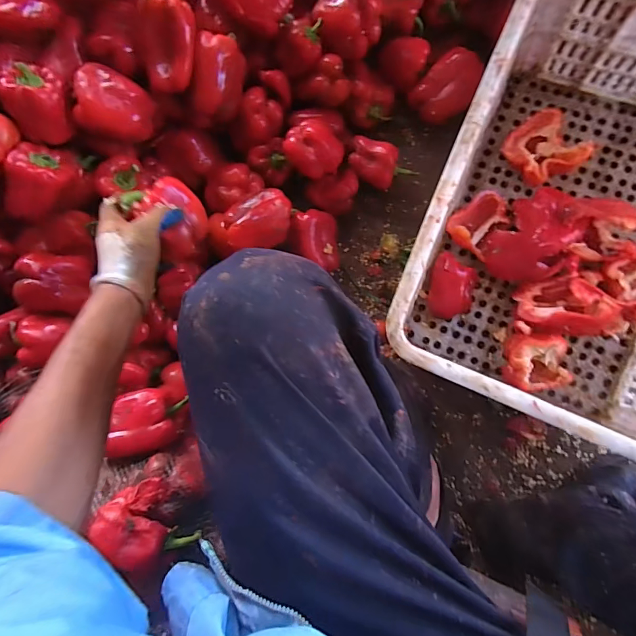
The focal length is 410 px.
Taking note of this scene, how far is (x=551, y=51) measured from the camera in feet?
1.854

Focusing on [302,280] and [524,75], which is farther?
[524,75]

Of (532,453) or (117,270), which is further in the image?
(532,453)

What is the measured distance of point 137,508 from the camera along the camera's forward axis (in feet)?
1.664

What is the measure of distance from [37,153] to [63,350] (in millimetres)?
353

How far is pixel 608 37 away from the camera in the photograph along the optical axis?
1.675 feet

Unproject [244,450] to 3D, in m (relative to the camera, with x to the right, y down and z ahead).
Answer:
(-0.048, 0.085, 0.273)

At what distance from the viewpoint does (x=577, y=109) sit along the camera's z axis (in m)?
0.606

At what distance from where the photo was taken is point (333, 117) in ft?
2.078

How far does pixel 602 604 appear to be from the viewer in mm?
448

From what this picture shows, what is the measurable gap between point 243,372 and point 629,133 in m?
0.661

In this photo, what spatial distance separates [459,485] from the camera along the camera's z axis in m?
0.634

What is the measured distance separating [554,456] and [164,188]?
0.654 meters

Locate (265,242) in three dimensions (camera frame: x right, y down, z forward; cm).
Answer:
(-7.7, -11.4, 60.8)

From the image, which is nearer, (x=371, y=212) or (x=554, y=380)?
(x=554, y=380)

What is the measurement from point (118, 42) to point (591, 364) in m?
0.806

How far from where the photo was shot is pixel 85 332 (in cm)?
39.5

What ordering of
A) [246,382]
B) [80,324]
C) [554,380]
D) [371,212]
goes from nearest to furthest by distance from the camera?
1. [246,382]
2. [80,324]
3. [554,380]
4. [371,212]

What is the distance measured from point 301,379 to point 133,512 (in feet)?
1.215

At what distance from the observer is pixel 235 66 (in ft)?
1.942

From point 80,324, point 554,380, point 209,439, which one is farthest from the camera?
point 554,380

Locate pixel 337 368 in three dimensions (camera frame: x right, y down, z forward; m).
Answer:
(0.013, 0.034, 0.280)

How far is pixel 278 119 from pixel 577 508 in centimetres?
67.1
